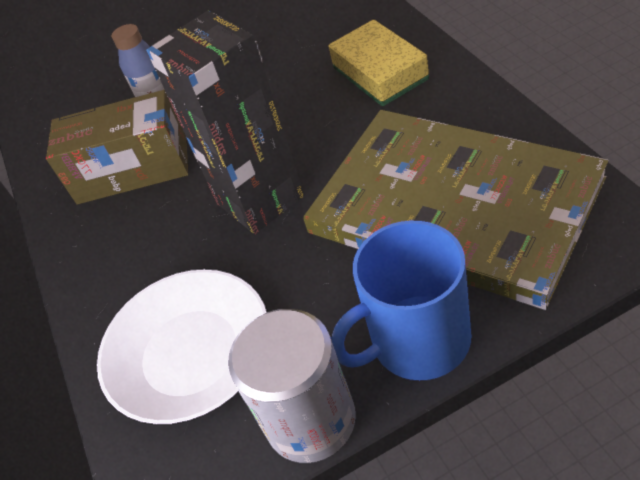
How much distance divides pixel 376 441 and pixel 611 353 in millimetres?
1163

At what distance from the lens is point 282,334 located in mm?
509

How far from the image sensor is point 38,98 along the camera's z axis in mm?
966

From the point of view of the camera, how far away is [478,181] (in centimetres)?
68.1

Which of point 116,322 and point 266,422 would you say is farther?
point 116,322

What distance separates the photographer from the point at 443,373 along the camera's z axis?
1.915 feet

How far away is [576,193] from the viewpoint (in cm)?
64.8

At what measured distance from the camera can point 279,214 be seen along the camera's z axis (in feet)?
2.41

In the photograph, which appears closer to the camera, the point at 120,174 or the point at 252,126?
the point at 252,126

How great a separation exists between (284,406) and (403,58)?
18.19 inches

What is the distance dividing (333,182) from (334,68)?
0.21m

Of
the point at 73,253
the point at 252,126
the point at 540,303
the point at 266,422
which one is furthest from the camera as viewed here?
the point at 73,253

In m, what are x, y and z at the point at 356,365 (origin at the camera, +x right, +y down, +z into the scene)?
(0.029, 0.099, 0.573)

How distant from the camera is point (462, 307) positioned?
21.39 inches

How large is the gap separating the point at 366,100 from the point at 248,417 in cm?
39.7

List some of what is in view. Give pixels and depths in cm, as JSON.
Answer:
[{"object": "can", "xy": [293, 384], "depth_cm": 48.1}, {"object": "mug", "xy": [410, 279], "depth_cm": 61.6}]

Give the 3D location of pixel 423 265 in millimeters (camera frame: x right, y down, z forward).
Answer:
(86, 21, 599)

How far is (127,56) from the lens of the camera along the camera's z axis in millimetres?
810
